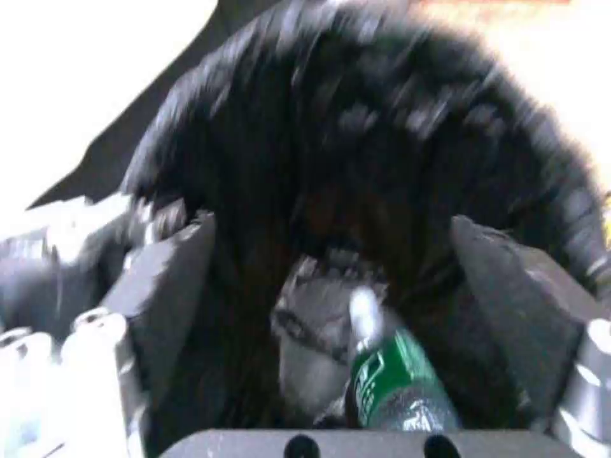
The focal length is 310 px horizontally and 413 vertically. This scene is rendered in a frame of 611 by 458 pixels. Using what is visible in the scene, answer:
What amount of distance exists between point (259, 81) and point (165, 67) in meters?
0.37

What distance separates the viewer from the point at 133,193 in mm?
194

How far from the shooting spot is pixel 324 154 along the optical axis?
0.28 metres

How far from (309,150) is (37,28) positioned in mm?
365

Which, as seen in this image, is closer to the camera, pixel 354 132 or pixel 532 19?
pixel 354 132

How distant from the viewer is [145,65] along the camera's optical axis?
0.48 meters

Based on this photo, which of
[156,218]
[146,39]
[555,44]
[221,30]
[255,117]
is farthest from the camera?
[555,44]

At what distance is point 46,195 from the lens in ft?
1.42

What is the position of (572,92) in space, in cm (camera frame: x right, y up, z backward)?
(56.6, 21.9, -65.3)

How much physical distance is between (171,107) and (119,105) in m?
0.35

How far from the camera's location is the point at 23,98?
374 millimetres

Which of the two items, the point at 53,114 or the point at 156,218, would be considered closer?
the point at 156,218

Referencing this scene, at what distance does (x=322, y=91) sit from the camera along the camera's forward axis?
24.0 cm

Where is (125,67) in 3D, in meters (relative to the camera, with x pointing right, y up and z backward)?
(-0.273, 0.184, -0.463)

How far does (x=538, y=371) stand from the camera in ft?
0.28

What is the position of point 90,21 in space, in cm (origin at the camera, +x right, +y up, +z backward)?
(-28.8, 20.9, -41.0)

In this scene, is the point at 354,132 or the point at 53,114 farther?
the point at 53,114

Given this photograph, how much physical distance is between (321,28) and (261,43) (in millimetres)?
41

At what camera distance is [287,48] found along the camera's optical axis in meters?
0.22

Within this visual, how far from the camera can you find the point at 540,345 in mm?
85

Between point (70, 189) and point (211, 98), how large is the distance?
376 millimetres

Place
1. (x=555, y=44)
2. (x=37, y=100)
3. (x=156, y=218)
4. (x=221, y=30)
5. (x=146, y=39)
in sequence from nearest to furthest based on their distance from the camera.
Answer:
(x=156, y=218), (x=37, y=100), (x=146, y=39), (x=221, y=30), (x=555, y=44)

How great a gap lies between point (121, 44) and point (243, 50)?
34.7 centimetres
